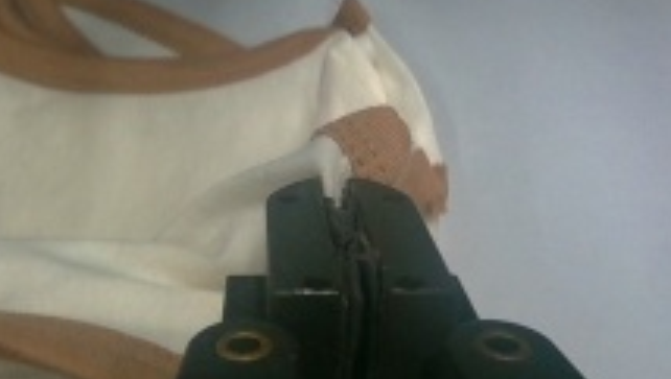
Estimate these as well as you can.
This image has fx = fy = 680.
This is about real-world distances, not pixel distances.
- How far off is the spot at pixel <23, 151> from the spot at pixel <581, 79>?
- 16.1 centimetres.
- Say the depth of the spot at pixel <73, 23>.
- 21.8 centimetres.
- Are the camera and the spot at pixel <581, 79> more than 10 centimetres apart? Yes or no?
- Yes.
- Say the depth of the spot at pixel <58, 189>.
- 19.3 centimetres.
